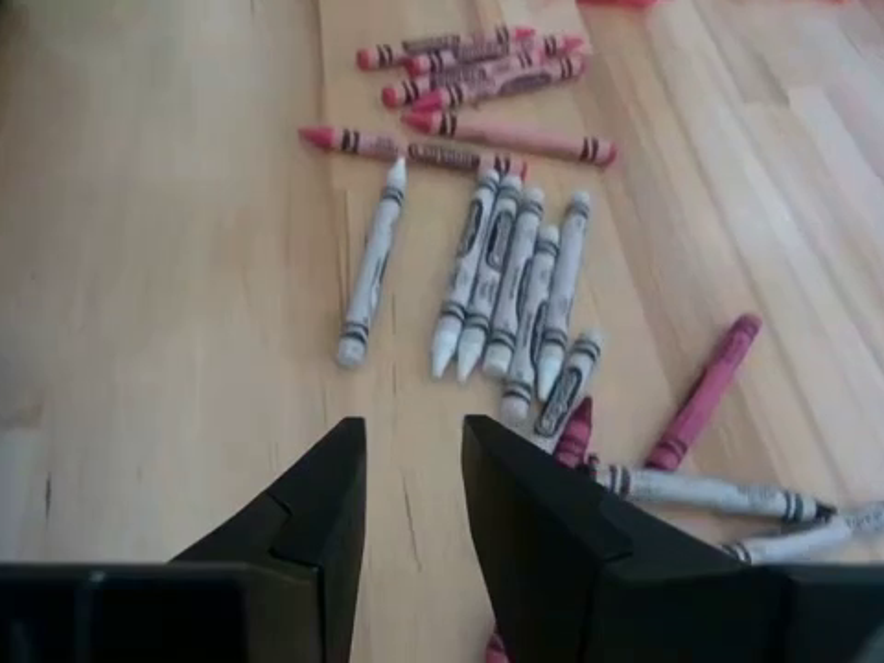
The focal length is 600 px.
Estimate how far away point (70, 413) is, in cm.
17.5
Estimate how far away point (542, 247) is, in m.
0.219
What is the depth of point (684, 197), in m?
0.251
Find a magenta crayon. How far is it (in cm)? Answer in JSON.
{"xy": [488, 131], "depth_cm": 25.1}
